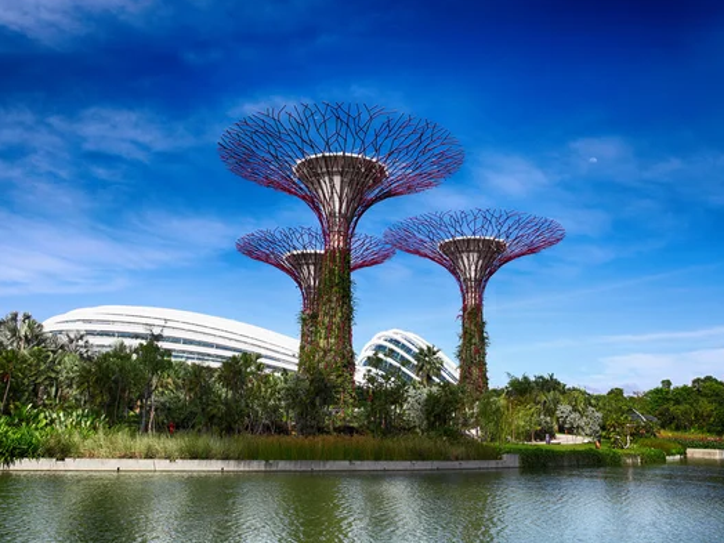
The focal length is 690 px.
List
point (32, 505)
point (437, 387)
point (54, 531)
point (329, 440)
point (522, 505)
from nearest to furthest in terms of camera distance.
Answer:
point (54, 531)
point (32, 505)
point (522, 505)
point (329, 440)
point (437, 387)

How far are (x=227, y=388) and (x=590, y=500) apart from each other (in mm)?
18236

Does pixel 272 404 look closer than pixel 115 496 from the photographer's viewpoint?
No

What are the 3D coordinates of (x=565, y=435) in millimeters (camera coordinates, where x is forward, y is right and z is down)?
(59517, 17565, 14179)

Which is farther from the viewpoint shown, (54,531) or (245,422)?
(245,422)

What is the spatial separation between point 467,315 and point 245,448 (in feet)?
108

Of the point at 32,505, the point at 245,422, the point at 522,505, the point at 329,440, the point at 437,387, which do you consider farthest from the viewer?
the point at 437,387

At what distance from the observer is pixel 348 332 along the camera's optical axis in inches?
1576

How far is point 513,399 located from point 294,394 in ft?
103

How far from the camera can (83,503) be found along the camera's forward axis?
48.0 ft

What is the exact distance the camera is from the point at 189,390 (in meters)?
31.9

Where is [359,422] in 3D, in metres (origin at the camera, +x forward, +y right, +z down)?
(34.22, -0.11, 7.52)

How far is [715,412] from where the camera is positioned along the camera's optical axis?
7232cm

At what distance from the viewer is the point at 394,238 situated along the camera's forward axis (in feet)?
178

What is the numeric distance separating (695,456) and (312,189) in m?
36.9

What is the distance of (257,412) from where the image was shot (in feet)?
109

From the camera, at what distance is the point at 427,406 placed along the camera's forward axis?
33385 millimetres

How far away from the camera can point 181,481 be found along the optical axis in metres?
19.8

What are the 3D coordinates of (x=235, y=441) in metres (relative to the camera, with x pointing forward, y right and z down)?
(25.07, -4.64, 6.24)

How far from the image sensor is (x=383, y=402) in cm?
3281

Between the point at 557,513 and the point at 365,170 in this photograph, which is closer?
the point at 557,513

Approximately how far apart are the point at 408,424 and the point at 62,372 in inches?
711

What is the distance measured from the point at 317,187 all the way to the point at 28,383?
741 inches
